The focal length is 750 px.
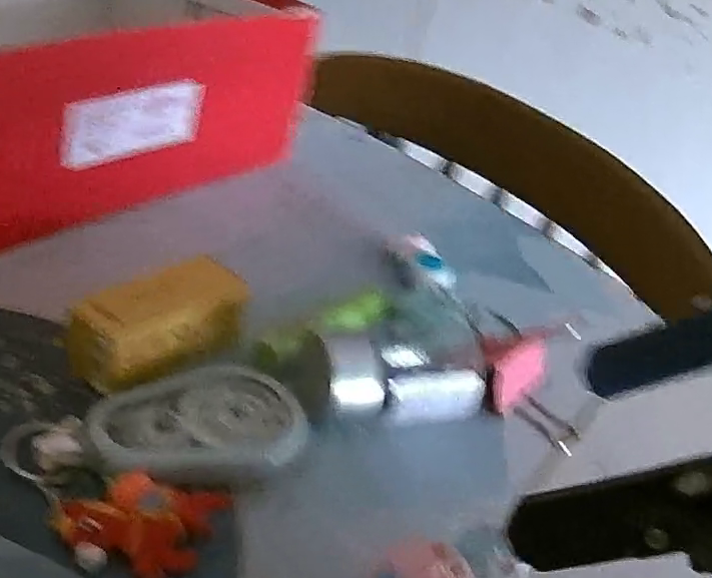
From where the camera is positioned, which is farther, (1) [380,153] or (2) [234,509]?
(1) [380,153]

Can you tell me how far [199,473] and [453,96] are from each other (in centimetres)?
50.3

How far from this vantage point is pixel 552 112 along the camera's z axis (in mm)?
1985

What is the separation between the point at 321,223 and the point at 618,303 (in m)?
0.195

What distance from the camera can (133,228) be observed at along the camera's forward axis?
38.2 cm

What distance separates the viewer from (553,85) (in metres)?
1.956

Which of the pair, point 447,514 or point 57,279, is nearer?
point 447,514

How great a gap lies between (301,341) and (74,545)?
0.121 m

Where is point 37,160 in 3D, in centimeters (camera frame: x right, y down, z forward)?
(-14.4, -6.4, 32.5)

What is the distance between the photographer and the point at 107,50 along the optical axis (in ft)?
1.051

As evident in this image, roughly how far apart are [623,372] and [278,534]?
132mm

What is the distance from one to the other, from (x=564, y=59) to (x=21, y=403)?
75.11 inches

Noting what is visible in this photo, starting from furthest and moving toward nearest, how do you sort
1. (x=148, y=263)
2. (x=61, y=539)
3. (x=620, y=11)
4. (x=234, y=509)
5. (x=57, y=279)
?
(x=620, y=11) → (x=148, y=263) → (x=57, y=279) → (x=234, y=509) → (x=61, y=539)

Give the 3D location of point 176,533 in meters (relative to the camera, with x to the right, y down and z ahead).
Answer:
(-0.055, 0.077, 0.222)

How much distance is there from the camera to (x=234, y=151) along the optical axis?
0.444m

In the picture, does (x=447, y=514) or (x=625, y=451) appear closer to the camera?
(x=447, y=514)

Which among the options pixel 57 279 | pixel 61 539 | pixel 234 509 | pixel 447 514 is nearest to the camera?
pixel 61 539

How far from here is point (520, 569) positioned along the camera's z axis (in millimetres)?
265

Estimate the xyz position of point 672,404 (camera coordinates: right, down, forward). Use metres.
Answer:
(0.179, 0.055, 0.390)

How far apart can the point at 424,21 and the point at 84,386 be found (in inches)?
79.69

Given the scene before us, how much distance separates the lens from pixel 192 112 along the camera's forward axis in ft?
1.287

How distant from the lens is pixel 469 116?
666 mm

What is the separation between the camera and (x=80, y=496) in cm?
23.4
